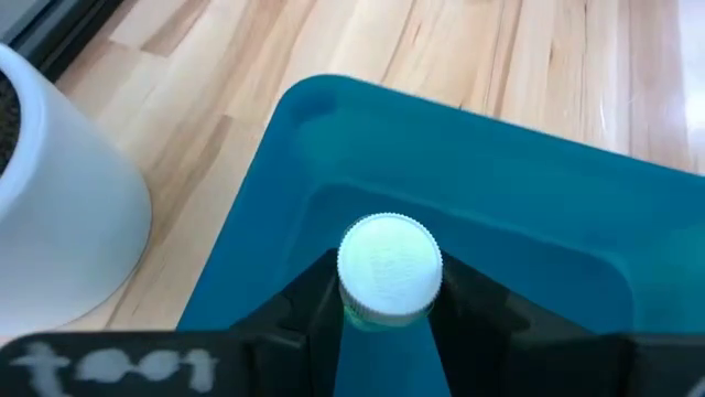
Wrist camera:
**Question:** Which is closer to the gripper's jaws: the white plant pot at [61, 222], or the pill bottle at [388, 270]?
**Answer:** pill bottle

